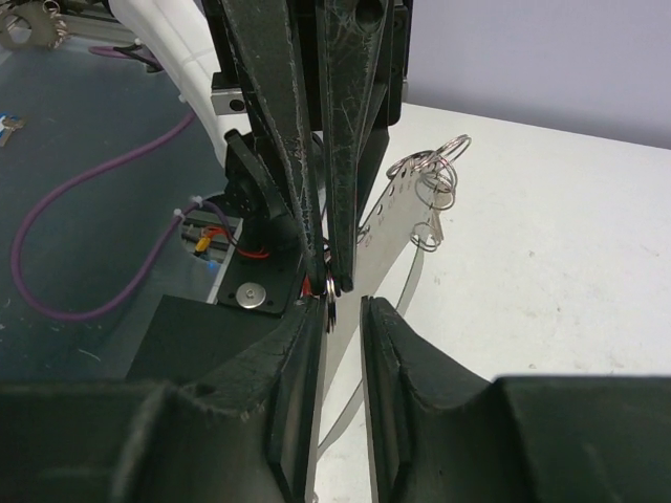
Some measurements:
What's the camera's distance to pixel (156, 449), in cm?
4.0

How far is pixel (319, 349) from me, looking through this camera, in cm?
12.6

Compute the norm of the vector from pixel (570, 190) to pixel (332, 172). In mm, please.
534

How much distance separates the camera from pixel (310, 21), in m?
0.131

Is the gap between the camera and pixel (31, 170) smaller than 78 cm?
yes

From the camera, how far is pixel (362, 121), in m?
0.131

